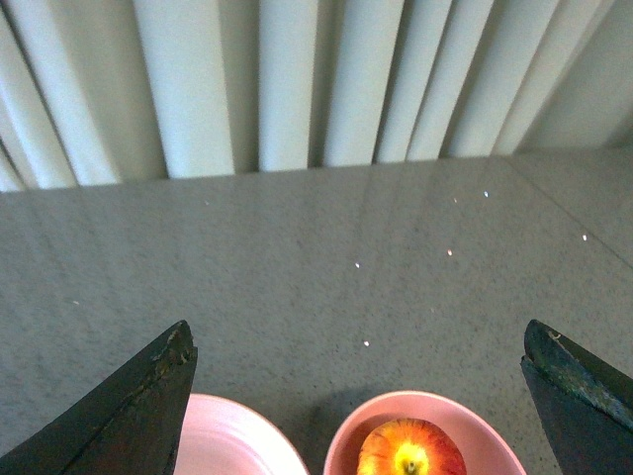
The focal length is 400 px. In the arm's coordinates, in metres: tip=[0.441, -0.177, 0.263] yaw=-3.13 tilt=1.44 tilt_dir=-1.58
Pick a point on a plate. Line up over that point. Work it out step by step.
Plate: pixel (232, 440)
Going straight down, the gripper lands: below the image
Offset right in the image ≈ -0.041 m
Offset up in the image ≈ 0.071 m
Image right, in the arm's axes = (cos(yaw), sin(yaw)) = (cos(-3.13), sin(-3.13)) = (-1.000, -0.012)
Image up, in the arm's axes = (-sin(yaw), cos(yaw)) = (0.012, -1.000)
Move = offset right × image right + offset up × image up = -0.041 × (-1.000, -0.012) + 0.071 × (0.012, -1.000) = (0.042, -0.071) m
Goal = tip + move = (0.441, -0.177) + (0.042, -0.071) = (0.483, -0.248) m
Length of the move = √(0.042² + (-0.071)²) = 0.082 m
Lined up before moving (within 0.02 m)? 0.082 ≥ 0.02, so no
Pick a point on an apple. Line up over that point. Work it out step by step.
Apple: pixel (410, 451)
Going straight down, the gripper lands: below the image
Offset right in the image ≈ 0.075 m
Offset up in the image ≈ 0.050 m
Image right, in the arm's axes = (cos(yaw), sin(yaw)) = (cos(-3.13), sin(-3.13)) = (-1.000, -0.012)
Image up, in the arm's axes = (-sin(yaw), cos(yaw)) = (0.012, -1.000)
Move = offset right × image right + offset up × image up = 0.075 × (-1.000, -0.012) + 0.050 × (0.012, -1.000) = (-0.074, -0.051) m
Goal = tip + move = (0.441, -0.177) + (-0.074, -0.051) = (0.367, -0.228) m
Length of the move = √((-0.074)² + (-0.051)²) = 0.090 m
Lined up before moving (within 0.02 m)? 0.090 ≥ 0.02, so no
